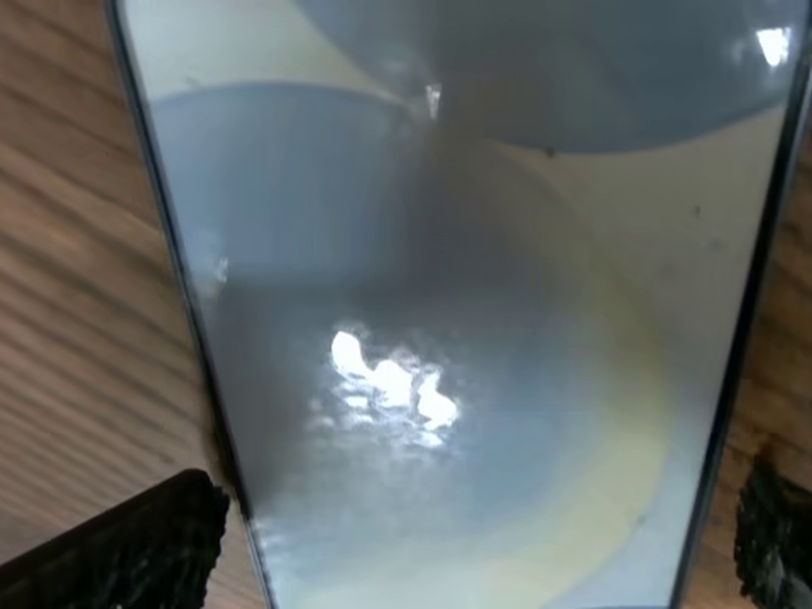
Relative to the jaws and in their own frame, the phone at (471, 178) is 0 centimeters left, 6 centimeters up and 0 centimeters forward.
